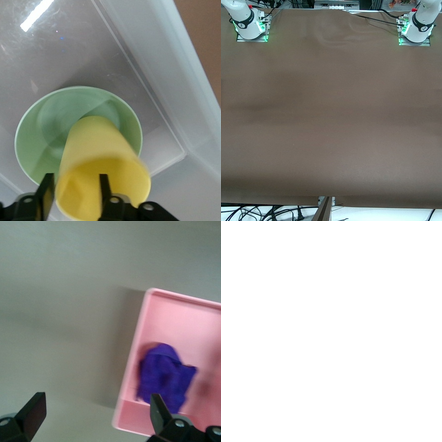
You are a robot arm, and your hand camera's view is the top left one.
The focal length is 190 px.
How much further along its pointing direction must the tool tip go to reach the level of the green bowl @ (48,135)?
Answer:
2.5 inches ahead.
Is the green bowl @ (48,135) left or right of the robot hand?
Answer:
Going by the photo, left.
